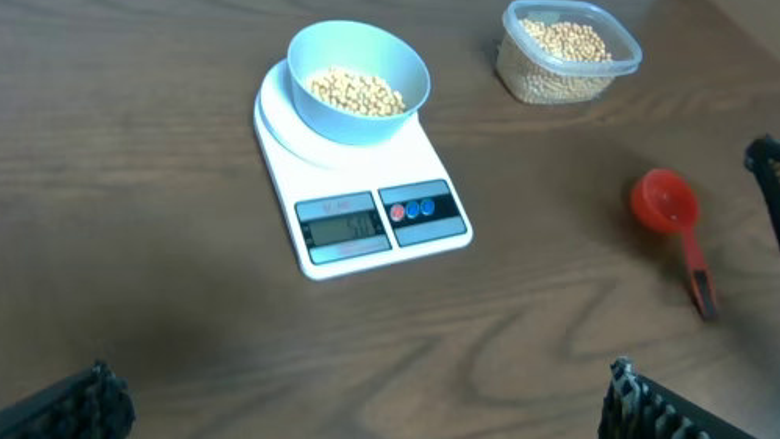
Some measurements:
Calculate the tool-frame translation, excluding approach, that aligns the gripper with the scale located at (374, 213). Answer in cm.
In gripper coordinates, pointing the fingers straight at the scale located at (374, 213) calls for a shift of 0.4 centimeters to the right and 10.4 centimeters down.
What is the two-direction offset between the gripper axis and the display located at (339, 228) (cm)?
Move the gripper 2.3 centimeters to the left and 10.8 centimeters down.
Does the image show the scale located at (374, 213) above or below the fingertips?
In the image, the scale located at (374, 213) is above the fingertips.
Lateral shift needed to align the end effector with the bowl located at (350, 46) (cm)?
Estimate: 1.7 centimeters to the left.
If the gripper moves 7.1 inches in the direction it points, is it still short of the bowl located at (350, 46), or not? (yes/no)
yes
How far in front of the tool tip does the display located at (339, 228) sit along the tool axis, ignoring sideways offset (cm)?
28.3 centimeters from the fingertips.
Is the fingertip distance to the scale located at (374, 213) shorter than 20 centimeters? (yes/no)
no
